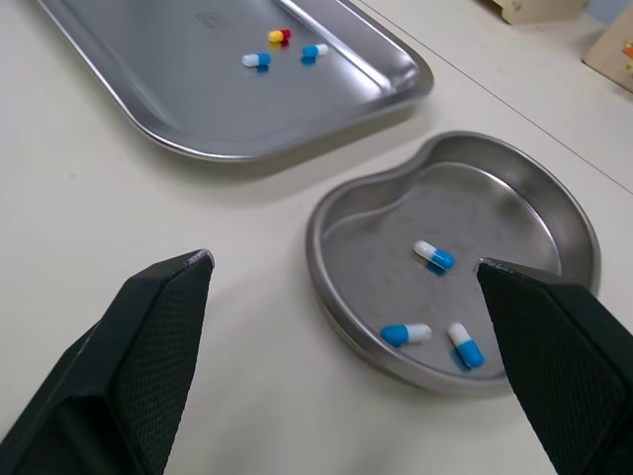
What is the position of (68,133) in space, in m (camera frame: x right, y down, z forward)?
(-0.120, -0.052, 0.185)

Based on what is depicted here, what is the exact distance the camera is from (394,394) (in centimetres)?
15.1

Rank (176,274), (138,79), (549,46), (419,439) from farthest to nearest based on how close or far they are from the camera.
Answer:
(549,46)
(138,79)
(419,439)
(176,274)

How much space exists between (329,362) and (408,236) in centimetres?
8.6

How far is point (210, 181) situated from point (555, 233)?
19.7 cm

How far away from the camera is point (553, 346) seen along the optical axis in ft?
0.23

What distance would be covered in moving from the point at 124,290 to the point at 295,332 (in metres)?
0.09

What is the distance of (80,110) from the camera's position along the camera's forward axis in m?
0.20

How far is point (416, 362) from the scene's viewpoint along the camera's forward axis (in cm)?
13.5

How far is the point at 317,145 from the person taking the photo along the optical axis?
0.23m

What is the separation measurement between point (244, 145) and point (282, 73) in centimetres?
11.4

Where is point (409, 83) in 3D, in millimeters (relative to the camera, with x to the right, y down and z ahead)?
(65, -108, 265)

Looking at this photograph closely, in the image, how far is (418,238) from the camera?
20.7 cm

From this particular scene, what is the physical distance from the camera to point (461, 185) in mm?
237

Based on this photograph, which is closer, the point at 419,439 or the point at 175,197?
the point at 419,439

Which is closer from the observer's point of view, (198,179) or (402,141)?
(198,179)

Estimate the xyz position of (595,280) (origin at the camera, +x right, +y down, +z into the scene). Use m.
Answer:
(0.138, 0.020, 0.189)

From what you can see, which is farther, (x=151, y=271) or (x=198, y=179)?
(x=198, y=179)

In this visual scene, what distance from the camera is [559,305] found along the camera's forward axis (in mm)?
70

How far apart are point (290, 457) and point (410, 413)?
4.9cm

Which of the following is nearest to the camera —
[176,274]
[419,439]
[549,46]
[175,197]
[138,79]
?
[176,274]

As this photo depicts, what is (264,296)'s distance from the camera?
0.16m

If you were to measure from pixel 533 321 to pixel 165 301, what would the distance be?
7.2cm
